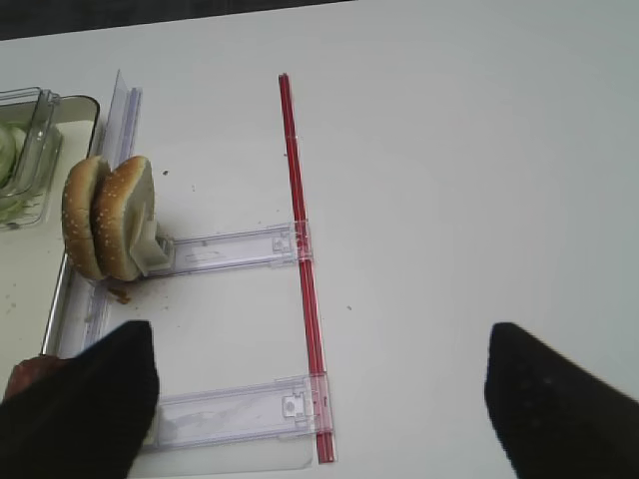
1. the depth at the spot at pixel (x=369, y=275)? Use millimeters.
385
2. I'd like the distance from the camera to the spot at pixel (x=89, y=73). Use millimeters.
564
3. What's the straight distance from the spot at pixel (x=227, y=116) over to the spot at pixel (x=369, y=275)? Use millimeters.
239
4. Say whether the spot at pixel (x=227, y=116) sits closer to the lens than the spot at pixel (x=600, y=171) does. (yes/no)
No
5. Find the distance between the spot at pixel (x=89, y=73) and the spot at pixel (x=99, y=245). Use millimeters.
317
